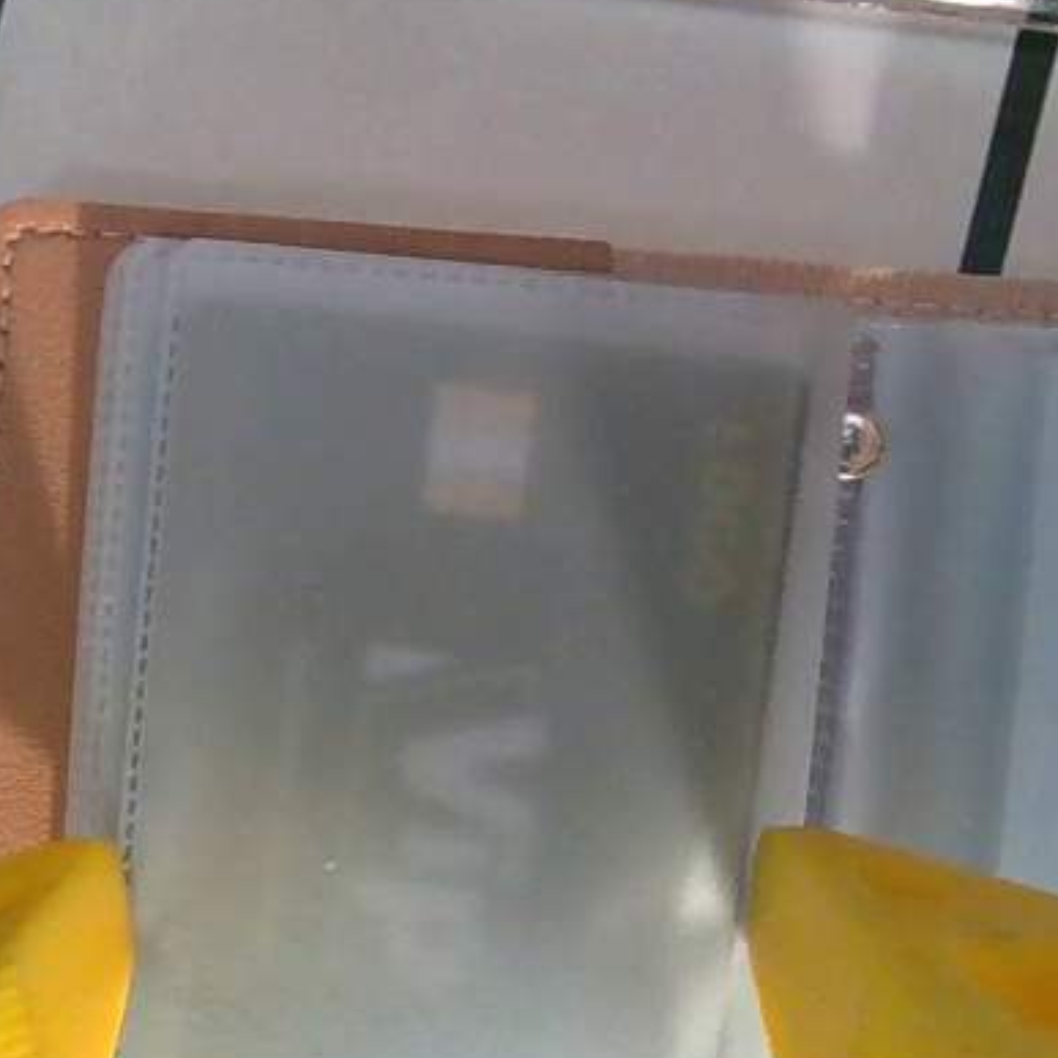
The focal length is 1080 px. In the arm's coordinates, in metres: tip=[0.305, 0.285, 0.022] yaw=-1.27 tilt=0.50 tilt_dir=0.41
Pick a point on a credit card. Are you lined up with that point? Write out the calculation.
Credit card: pixel (466, 652)
Spot straight below the gripper: (434, 887)
Error right in the picture ~ 0.003 m
Error up in the picture ~ 0.021 m
Picture right, in the arm's axes = (cos(yaw), sin(yaw)) = (cos(-1.27), sin(-1.27)) = (0.296, -0.955)
Picture up, in the arm's axes = (-sin(yaw), cos(yaw)) = (0.955, 0.296)
Move = error right * picture right + error up * picture up = 0.003 * (0.296, -0.955) + 0.021 * (0.955, 0.296) = (0.021, 0.003) m
Goal = tip + move = (0.305, 0.285) + (0.021, 0.003) = (0.326, 0.288) m
Distance to move = sqrt(0.021**2 + 0.003**2) = 0.021 m
Lined up (within 0.02 m)? 0.021 >= 0.02, so no
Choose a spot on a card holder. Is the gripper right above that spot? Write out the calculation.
Card holder: pixel (23, 539)
Spot straight below the gripper: (434, 887)
Error right in the picture ~ -0.039 m
Error up in the picture ~ 0.031 m
Picture right, in the arm's axes = (cos(yaw), sin(yaw)) = (cos(-1.27), sin(-1.27)) = (0.296, -0.955)
Picture up, in the arm's axes = (-sin(yaw), cos(yaw)) = (0.955, 0.296)
Move = error right * picture right + error up * picture up = -0.039 * (0.296, -0.955) + 0.031 * (0.955, 0.296) = (0.018, 0.046) m
Goal = tip + move = (0.305, 0.285) + (0.018, 0.046) = (0.323, 0.331) m
Distance to move = sqrt(0.018**2 + 0.046**2) = 0.049 m
Lined up (within 0.02 m)? 0.049 >= 0.02, so no
